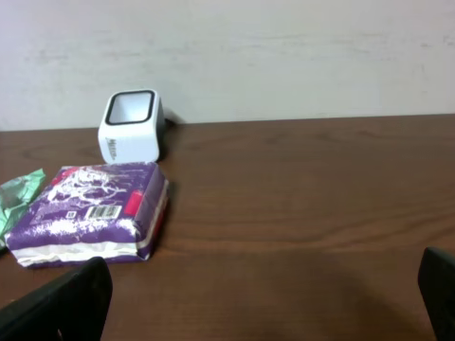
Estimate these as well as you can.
Question: If the mint-green packet at 19,190 were moved farther out on its current side of the gripper, which way would it go in the image, right or left?
Answer: left

Question: The arm must reach the mint-green packet at 19,190, starting from the purple packet at 93,217; which direction across the image is that, right or left?
Answer: left

Question: To lose sight of the purple packet at 93,217 as quickly as possible by panning, which way should the camera go, left or right?
Answer: right

